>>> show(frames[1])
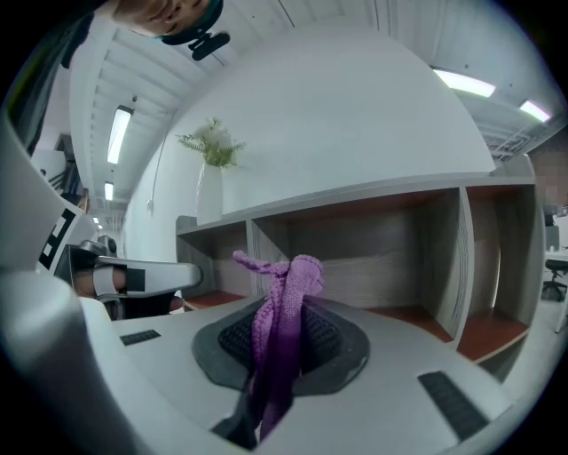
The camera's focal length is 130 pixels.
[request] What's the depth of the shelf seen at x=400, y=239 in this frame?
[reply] 8.6 inches.
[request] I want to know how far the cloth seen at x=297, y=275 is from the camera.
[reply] 3.9 inches.
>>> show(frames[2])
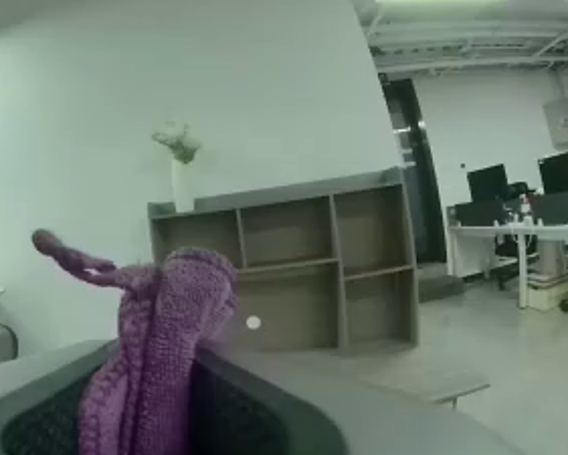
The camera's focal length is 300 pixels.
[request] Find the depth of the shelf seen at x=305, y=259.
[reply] 42.4 inches.
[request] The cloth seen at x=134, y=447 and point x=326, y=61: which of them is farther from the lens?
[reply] Point x=326, y=61.
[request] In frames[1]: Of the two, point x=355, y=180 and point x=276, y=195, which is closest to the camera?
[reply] Point x=355, y=180.
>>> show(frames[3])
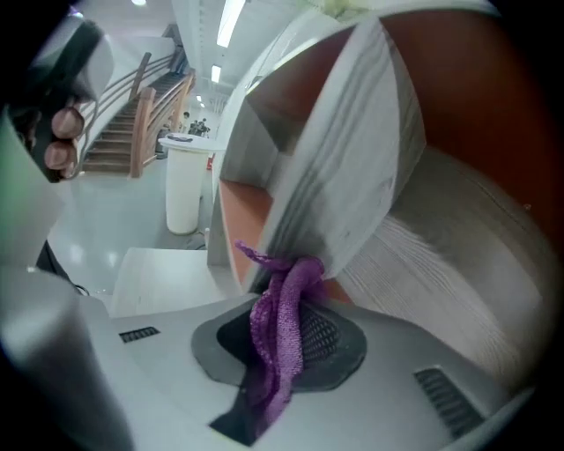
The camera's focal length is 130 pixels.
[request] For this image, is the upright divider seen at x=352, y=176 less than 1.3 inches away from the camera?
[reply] No.
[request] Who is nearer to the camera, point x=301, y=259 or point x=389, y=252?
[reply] Point x=301, y=259.
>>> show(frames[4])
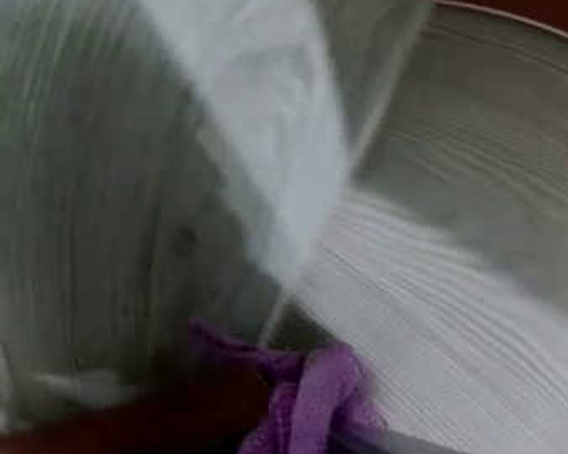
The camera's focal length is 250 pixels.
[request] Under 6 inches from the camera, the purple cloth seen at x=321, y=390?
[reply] Yes.
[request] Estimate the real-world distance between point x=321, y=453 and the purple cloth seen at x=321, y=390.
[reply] 0.9 inches.
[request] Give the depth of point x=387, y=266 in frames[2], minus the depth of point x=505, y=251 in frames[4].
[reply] 40.9 inches.
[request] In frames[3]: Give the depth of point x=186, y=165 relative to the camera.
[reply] 28.5 inches.
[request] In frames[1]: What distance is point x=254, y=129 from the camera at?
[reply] 15.7 inches.
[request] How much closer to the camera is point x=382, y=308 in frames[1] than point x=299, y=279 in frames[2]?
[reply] 36.6 inches.
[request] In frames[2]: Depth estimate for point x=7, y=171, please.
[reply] 38.1 inches.
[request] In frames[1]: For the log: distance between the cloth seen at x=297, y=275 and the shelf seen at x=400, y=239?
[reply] 9.9 inches.
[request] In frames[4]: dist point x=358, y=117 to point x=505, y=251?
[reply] 2.8 inches.
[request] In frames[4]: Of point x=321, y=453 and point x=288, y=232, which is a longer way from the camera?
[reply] Point x=288, y=232.
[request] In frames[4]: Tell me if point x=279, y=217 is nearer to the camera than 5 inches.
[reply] Yes.
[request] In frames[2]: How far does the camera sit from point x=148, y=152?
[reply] 41.8 inches.
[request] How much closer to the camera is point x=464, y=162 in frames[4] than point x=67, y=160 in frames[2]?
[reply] 36.7 inches.
